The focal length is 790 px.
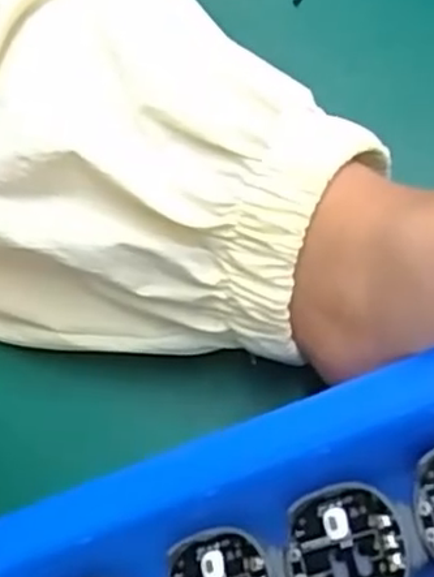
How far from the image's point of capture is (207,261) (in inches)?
7.76

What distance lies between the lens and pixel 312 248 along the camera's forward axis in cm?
18.2

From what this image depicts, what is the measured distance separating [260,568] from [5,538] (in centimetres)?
5.8

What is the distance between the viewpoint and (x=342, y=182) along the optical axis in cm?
18.2

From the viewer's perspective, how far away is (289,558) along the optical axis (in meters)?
0.183

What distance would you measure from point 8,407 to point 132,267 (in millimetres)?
68

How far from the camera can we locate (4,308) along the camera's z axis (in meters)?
0.229

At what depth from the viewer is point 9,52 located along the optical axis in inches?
8.78

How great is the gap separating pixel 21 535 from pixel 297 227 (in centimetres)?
9.4

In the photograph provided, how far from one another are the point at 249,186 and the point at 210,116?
2.0 centimetres

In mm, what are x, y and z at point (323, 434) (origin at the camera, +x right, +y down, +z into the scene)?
(23, 30, 175)

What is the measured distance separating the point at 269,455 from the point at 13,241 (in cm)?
8.3

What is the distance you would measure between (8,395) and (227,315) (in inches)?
3.12

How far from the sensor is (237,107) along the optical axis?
19.0 centimetres

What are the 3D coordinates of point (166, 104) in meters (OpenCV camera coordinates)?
(-0.013, -0.046, 0.195)

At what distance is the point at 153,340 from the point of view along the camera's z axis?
218mm

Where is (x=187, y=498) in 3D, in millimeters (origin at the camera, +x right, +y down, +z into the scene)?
(-6, 44, 184)

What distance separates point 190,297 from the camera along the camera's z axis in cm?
20.2
